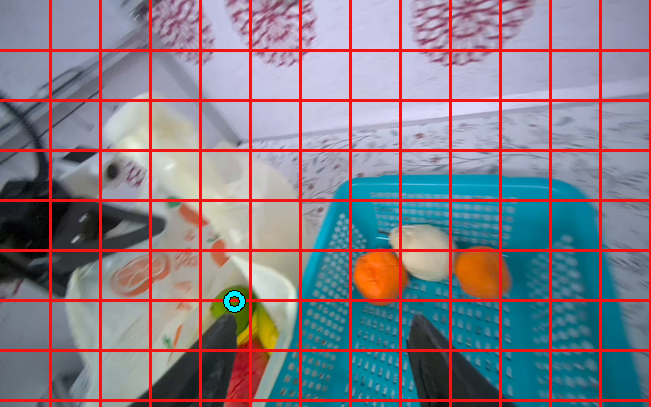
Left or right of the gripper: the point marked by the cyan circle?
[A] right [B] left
B
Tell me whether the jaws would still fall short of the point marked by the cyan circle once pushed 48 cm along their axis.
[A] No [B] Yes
A
